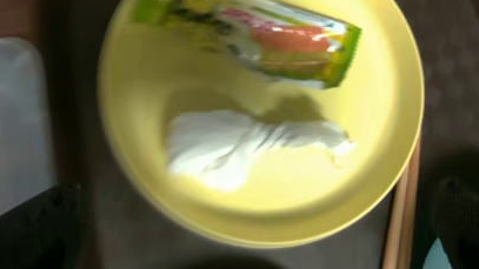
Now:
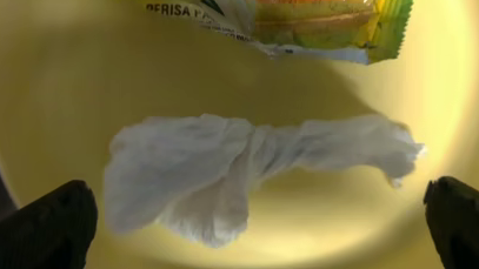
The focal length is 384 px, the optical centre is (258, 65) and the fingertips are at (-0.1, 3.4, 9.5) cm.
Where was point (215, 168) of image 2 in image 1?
[230, 143]
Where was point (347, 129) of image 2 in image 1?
[307, 124]
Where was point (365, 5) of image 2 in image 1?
[325, 56]
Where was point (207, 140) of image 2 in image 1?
[227, 125]
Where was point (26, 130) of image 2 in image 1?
[123, 110]
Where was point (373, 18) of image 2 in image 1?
[329, 64]
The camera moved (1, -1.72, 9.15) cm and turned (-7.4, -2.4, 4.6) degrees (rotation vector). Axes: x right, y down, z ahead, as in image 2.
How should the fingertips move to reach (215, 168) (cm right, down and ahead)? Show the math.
Match in image 1: (230, 143)
Lens distortion: small
Without the rotation = (230, 143) rotated by (7.4, 2.4, -4.6) degrees = (251, 94)
Parallax in y = 94 - 168 = -74 px
Pixels from centre = 94 - 65 = 29 px
Depth = (focal length × move down - pixels from centre × move ahead) / parallax = (384 × (-1.72) - 29 × 9.15) / (-74) = (-660.48 - 265.35) / (-74) = -925.83 / (-74) = 12.5 cm
Right of the camera = (x - centre x) × depth / focal length = (215 - 258) × 12.5 / 384 = -1.4 cm
Down from the camera = (y - centre y) × depth / focal length = (168 - 65) × 12.5 / 384 = 3.4 cm
Offset = (right, down, depth) - fingertips = (-1.4, 3.4, 12.5) - (-0.1, 3.4, 9.5) = (-1.3, 0.0, 3.0) cm
If I closed now, would that point be between the fingertips? no
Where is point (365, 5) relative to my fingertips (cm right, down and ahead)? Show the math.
Match in image 1: (325, 56)
Lens distortion: small
Without the rotation = (325, 56) rotated by (7.4, 2.4, -4.6) degrees = (340, 0)
Parallax in x = 340 - 365 = -25 px
Pixels from centre = 340 - 258 = 82 px
Depth = (focal length × move right - pixels from centre × move ahead) / parallax = (384 × 1 - 82 × 9.15) / (-25) = (384 - 750.3) / (-25) = -366.3 / (-25) = 14.7 cm
Right of the camera = (x - centre x) × depth / focal length = (365 - 258) × 14.7 / 384 = 4.1 cm
Down from the camera = (y - centre y) × depth / focal length = (5 - 65) × 14.7 / 384 = -2.3 cm
Offset = (right, down, depth) - fingertips = (4.1, -2.3, 14.7) - (-0.1, 3.4, 9.5) = (4.2, -5.7, 5.2) cm
If I closed now, would that point be between the fingertips? no
